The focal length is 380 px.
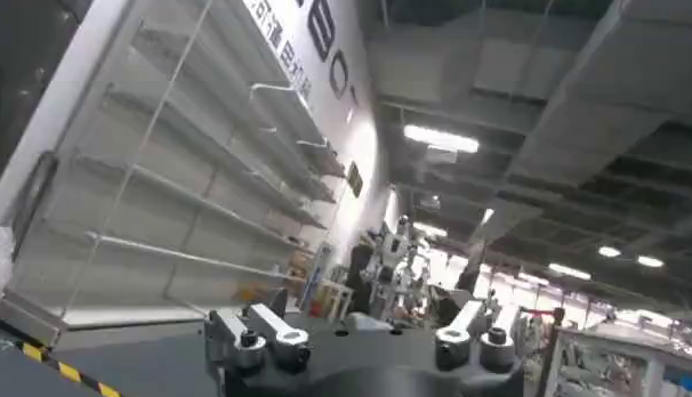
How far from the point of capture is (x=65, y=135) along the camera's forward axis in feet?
4.956

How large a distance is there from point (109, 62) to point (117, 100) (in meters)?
0.160

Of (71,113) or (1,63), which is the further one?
(71,113)

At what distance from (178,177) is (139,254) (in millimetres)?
487

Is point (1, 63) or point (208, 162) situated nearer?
point (1, 63)

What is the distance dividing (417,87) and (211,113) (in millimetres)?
3965

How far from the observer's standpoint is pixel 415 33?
15.658 ft

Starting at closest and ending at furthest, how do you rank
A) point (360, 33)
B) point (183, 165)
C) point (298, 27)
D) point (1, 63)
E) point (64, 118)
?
1. point (1, 63)
2. point (64, 118)
3. point (183, 165)
4. point (298, 27)
5. point (360, 33)

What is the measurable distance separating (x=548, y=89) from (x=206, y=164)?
438.4 centimetres

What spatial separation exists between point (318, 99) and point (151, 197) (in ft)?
7.937

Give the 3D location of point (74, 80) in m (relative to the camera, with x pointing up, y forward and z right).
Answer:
(0.472, 1.501, -1.085)

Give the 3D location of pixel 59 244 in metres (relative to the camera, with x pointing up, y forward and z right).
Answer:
(-0.197, 1.587, -1.222)

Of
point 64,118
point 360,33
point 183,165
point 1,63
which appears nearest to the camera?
point 1,63

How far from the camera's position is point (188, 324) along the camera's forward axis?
2237 mm

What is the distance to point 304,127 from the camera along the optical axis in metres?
3.358

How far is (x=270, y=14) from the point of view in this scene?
2791 mm

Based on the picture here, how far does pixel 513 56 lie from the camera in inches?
178.70

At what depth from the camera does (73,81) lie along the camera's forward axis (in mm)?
1498

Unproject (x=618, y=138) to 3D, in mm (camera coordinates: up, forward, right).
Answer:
(707, 4453, 3217)

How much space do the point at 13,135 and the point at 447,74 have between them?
5105 mm

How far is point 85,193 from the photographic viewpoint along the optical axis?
1.639 m

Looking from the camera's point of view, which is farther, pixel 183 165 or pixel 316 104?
pixel 316 104

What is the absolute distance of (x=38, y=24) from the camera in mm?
631
